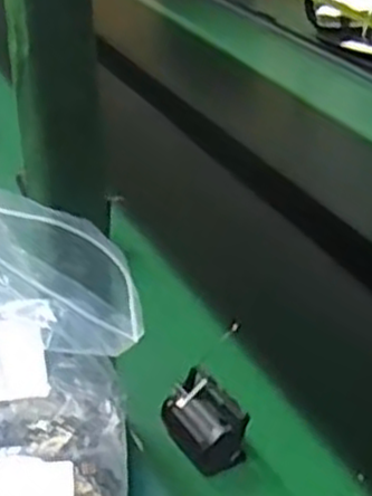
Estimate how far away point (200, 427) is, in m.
0.622
